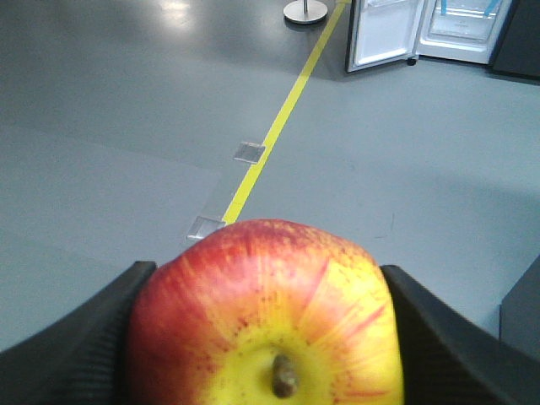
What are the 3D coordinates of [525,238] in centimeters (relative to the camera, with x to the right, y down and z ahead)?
(90.6, 17.3, 148.1)

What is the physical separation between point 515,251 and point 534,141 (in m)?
0.61

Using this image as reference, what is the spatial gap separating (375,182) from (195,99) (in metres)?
1.02

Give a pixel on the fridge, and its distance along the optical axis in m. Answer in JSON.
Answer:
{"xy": [461, 28], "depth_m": 2.103}

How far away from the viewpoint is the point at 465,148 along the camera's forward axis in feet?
5.85

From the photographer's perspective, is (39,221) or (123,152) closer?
(39,221)

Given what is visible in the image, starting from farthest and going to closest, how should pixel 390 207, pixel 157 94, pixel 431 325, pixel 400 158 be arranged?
pixel 157 94 > pixel 400 158 > pixel 390 207 > pixel 431 325

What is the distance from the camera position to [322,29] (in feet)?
8.23

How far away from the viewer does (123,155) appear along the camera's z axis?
6.187 feet

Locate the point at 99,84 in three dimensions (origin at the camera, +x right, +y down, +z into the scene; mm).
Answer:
(-919, -569, 2277)

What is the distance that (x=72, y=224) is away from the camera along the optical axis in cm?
164.2

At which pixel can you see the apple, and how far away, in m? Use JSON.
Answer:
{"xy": [253, 279], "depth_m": 0.095}

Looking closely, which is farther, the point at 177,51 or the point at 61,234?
the point at 177,51

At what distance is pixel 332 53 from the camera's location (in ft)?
7.67

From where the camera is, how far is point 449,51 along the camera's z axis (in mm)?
2169

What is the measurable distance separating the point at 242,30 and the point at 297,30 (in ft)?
1.11

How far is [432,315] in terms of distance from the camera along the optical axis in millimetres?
90

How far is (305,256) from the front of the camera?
10.0cm

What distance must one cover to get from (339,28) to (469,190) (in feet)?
4.45
